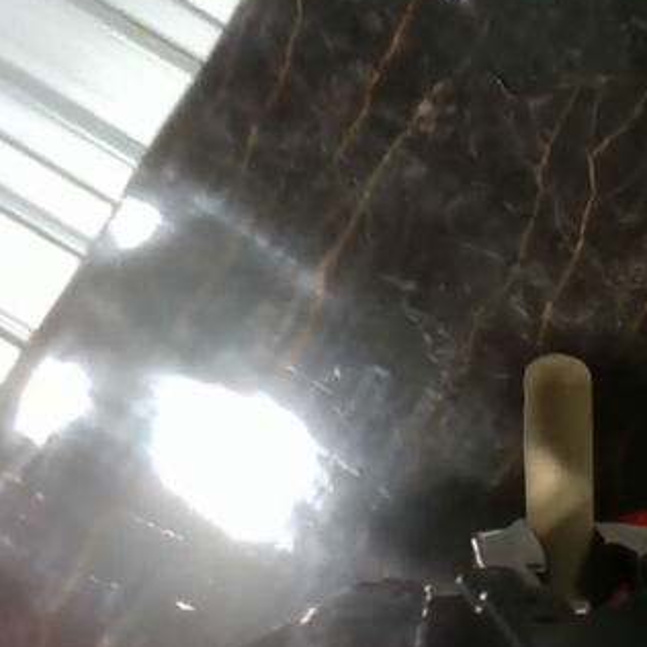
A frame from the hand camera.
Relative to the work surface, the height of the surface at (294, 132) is 0 mm.
